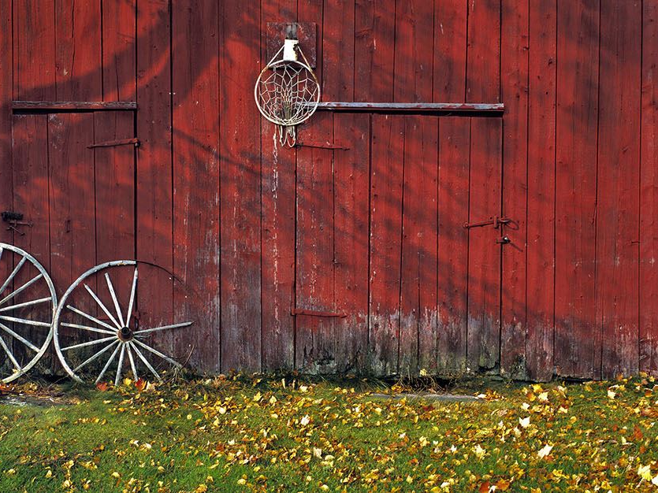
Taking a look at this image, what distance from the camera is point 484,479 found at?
156 inches

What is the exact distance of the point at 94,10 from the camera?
19.3ft

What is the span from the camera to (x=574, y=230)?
20.0 ft

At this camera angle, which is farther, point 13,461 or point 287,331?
point 287,331

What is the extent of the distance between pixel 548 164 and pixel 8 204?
384 centimetres

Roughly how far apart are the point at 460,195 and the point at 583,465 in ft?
7.86

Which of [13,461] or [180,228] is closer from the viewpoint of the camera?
[13,461]

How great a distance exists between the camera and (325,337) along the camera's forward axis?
6061 mm

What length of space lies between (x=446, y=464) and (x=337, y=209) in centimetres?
231

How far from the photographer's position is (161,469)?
13.4 feet

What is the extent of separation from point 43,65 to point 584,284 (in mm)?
4137

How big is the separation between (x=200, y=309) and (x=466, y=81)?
247 cm

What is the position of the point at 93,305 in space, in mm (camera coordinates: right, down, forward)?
(-1705, 430, 5972)

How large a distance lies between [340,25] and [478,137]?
1.25 metres

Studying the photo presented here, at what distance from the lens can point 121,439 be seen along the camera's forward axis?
456 centimetres

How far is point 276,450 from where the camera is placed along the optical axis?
4.40 meters

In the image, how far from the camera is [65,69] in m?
5.87

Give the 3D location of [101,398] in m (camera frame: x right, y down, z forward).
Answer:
(-1.51, 1.01, 5.48)

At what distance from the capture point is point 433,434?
15.4 feet

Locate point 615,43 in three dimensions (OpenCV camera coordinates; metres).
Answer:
(1.98, -1.41, 6.09)

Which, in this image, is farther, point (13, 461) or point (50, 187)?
point (50, 187)
